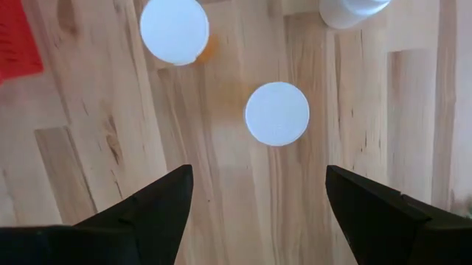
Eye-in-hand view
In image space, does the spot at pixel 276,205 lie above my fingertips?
no
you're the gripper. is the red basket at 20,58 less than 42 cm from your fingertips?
yes
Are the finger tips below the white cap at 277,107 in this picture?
yes
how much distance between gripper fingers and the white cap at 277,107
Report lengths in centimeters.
about 6.6 cm
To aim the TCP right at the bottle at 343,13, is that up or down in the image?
up
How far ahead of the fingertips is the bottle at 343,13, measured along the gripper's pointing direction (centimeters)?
about 9.8 cm
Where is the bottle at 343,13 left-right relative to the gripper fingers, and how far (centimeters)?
6.5 cm right
